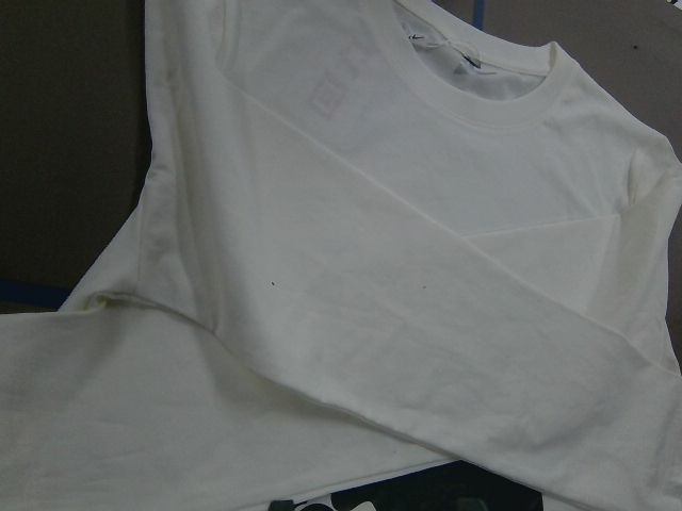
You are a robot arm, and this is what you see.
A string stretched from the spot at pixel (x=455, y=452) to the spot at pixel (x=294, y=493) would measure 10.6 centimeters.
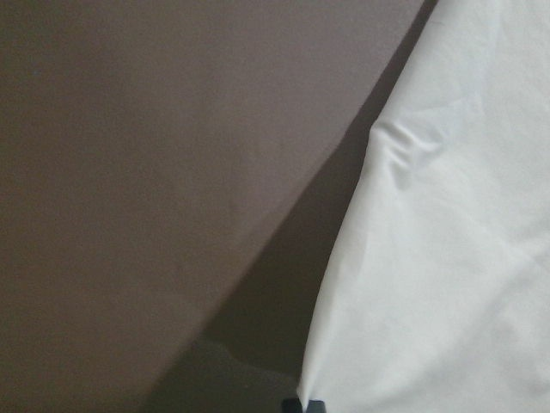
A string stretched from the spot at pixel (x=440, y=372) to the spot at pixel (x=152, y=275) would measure 17.5 centimeters.
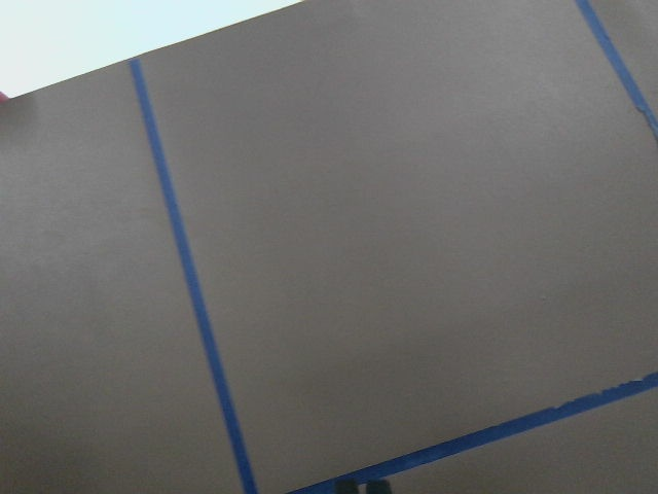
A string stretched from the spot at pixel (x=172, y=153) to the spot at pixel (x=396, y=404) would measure 28.0 centimeters.
